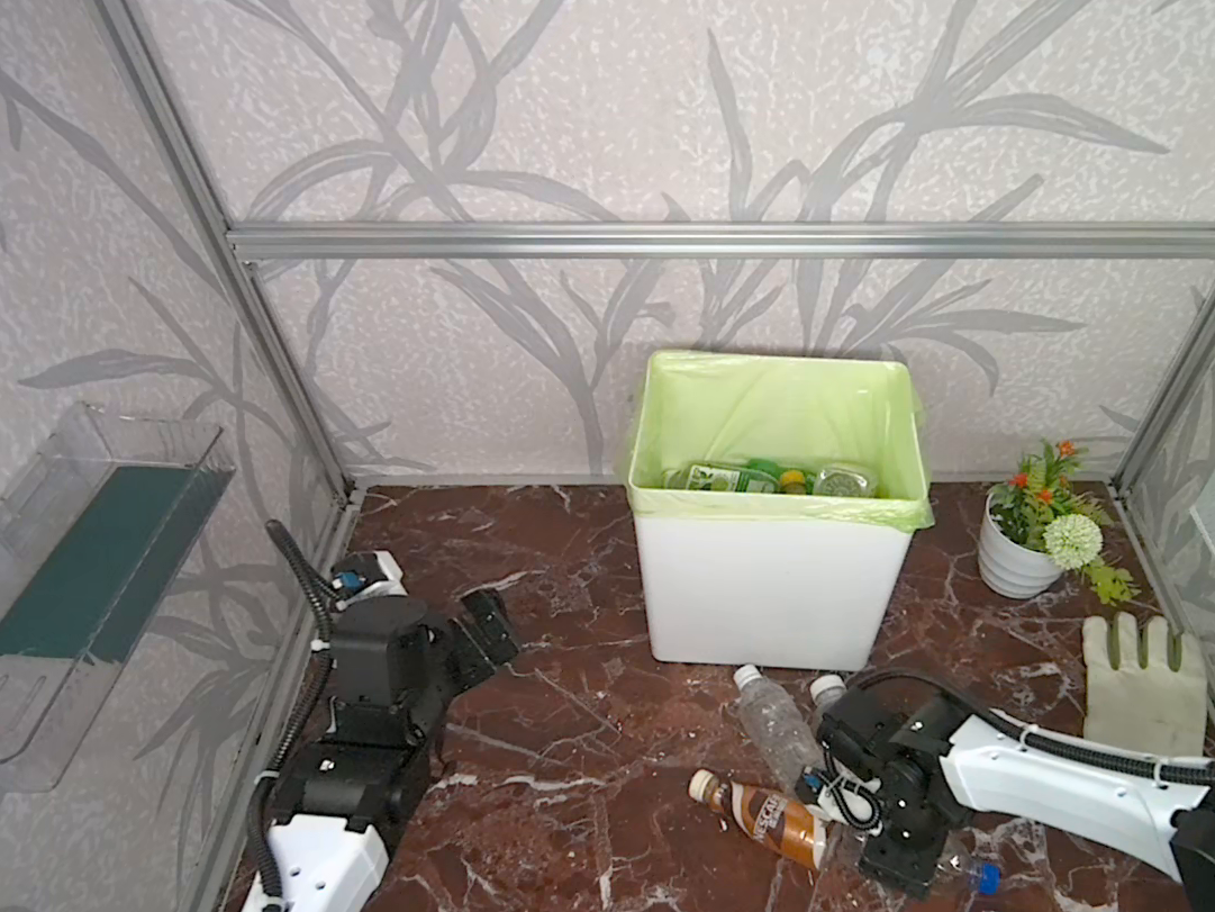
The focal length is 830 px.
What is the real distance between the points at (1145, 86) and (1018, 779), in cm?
75.5
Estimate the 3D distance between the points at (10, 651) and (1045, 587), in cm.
110.1
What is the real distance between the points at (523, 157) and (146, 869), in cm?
85.3
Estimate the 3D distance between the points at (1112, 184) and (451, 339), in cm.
82.9
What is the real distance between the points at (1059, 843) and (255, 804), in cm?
78.4
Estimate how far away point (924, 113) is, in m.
0.885
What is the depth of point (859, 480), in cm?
89.0
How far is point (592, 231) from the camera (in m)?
0.980
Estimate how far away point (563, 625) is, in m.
1.082
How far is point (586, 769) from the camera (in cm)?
94.7
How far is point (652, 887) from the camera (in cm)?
86.3
